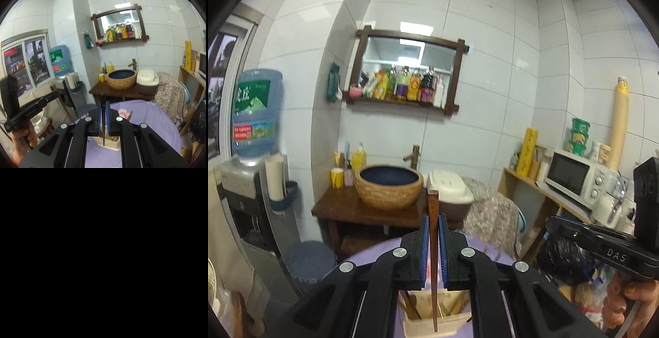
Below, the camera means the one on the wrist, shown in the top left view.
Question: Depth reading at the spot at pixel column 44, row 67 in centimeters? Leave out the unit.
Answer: 94.4

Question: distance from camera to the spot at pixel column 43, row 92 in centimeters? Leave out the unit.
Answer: 88.1

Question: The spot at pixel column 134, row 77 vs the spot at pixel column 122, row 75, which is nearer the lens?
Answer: spot at pixel column 134, row 77

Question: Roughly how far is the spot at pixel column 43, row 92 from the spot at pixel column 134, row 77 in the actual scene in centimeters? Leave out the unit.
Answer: 119.6

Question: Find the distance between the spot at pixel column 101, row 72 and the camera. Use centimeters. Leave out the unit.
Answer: 128.5

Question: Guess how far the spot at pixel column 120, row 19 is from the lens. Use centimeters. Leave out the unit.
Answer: 84.0

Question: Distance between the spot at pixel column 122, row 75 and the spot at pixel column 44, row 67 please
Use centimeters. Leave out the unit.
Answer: 118.3

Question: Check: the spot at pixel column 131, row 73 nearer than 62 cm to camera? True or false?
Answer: False

